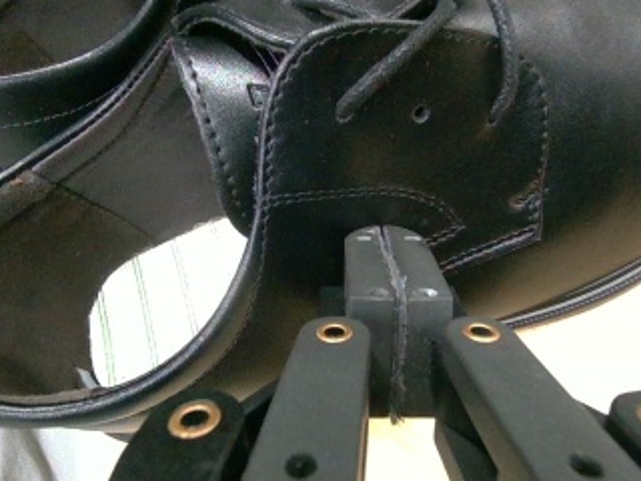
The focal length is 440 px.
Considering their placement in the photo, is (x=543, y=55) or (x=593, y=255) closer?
(x=543, y=55)

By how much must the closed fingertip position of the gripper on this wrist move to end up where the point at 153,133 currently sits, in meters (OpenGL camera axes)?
(-0.066, 0.039, -0.023)

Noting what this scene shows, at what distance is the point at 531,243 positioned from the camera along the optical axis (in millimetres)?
117

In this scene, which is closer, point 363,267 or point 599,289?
point 363,267

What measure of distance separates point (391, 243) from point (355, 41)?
0.043 metres

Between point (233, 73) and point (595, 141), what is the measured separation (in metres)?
0.088

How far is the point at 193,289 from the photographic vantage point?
0.623ft

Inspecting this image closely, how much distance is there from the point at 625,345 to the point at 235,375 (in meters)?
0.123

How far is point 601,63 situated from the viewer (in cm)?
9.6

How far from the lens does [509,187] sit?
0.109 meters

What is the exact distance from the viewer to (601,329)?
0.457ft

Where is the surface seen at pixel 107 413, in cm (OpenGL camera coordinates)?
(-4.7, -3.8, -9.9)

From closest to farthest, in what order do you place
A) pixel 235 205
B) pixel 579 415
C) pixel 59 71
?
pixel 579 415
pixel 235 205
pixel 59 71

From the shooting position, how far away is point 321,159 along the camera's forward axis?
0.096 meters

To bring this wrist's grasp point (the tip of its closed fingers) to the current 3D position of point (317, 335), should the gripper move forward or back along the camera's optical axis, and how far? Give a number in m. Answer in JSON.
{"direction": "back", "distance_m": 0.039}

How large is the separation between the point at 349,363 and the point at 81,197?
11.8 cm

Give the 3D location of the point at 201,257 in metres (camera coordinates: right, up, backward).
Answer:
(-0.052, -0.007, -0.193)

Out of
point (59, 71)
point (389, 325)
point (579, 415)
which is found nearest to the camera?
point (579, 415)

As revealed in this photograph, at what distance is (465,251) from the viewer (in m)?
0.120

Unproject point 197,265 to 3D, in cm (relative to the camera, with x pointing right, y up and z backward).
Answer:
(-5.3, -1.1, -19.3)

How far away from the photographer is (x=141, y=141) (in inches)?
5.31

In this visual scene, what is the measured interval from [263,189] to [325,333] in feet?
0.121

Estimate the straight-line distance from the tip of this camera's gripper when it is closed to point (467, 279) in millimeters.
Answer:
29

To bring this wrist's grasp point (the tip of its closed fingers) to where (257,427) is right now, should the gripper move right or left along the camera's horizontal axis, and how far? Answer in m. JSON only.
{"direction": "left", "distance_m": 0.025}

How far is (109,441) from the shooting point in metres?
0.184

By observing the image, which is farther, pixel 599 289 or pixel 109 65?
pixel 599 289

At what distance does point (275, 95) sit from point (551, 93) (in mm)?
61
